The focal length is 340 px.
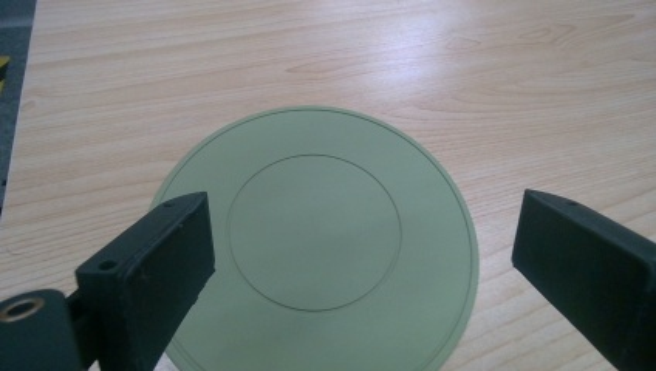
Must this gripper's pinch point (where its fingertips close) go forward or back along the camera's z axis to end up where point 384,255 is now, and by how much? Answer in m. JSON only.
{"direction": "forward", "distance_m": 0.043}

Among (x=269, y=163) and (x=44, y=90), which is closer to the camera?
(x=269, y=163)

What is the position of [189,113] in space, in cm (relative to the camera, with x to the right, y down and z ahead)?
(-8.4, -4.4, 20.3)

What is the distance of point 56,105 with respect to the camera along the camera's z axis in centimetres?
19.9

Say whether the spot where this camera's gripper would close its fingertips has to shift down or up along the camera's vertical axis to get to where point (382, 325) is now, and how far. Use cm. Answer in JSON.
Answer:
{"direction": "down", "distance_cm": 5.1}

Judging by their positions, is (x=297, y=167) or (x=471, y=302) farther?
(x=297, y=167)

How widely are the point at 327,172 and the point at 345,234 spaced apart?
37 mm

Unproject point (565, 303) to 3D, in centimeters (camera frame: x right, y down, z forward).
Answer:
(5.6, 2.8, 7.9)

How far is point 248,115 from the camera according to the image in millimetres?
206

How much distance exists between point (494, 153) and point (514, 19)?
0.531 feet

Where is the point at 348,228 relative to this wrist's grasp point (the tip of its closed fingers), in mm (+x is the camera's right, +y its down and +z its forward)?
(0, 13, 50)

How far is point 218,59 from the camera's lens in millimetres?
231

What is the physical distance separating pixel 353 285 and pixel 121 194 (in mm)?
125

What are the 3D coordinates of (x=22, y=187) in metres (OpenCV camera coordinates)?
(-0.155, 0.001, 0.169)

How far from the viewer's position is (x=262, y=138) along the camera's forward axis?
0.19 metres

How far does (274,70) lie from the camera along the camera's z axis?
22.9 centimetres

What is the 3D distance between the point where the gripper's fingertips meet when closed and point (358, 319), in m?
0.06

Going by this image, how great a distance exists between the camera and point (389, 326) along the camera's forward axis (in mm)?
139

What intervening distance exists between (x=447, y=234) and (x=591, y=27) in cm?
26.8

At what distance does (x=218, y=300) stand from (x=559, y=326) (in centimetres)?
15.1

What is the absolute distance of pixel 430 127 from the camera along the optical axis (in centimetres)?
21.1

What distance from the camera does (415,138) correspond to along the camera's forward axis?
8.07 inches

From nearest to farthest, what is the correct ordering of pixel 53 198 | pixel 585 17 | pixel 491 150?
pixel 53 198, pixel 491 150, pixel 585 17

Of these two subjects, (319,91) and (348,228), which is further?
(319,91)

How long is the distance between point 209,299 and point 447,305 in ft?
0.33

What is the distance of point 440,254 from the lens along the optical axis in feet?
0.52

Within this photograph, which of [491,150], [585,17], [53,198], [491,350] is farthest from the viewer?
[585,17]
